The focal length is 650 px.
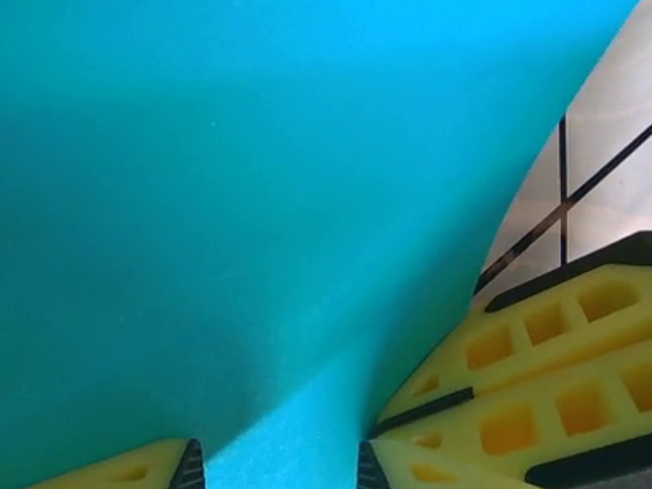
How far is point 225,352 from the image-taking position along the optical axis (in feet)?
0.29

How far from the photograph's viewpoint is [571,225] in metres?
0.19

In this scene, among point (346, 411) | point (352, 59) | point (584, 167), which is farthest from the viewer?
point (584, 167)

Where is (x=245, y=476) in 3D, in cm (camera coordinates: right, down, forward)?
(-1.3, 3.6, 10.0)

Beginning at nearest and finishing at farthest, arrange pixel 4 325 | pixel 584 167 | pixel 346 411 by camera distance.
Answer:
pixel 4 325 < pixel 346 411 < pixel 584 167

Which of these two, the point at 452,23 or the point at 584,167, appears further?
the point at 584,167

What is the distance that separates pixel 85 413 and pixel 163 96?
39 mm

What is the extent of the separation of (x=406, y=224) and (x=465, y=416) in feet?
0.12

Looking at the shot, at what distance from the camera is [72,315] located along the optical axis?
7.1cm

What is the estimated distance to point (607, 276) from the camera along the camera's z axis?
12.9cm

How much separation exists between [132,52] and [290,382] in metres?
0.06

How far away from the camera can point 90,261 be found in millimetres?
70

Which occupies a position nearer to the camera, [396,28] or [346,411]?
[396,28]

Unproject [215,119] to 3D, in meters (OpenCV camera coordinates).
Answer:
(-0.013, -0.015, 0.077)

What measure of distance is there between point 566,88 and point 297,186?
0.08 meters

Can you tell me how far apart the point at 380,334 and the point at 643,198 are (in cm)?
15.1

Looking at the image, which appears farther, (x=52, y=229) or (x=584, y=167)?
(x=584, y=167)

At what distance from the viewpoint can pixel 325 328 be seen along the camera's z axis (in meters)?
0.10

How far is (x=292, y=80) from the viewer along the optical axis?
8.3 cm

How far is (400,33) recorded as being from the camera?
3.71 inches

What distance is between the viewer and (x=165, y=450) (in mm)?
84

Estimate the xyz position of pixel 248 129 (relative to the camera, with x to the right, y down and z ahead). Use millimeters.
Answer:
(-10, -14, 80)

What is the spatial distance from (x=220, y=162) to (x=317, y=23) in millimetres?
22
